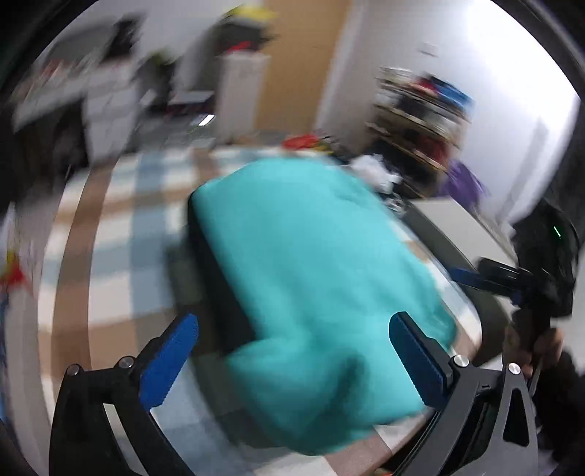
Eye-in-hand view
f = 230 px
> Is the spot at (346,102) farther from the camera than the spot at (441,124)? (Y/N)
Y.
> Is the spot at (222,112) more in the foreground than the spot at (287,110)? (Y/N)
Y.
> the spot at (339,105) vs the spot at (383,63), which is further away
The spot at (339,105).
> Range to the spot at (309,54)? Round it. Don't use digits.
Four feet.
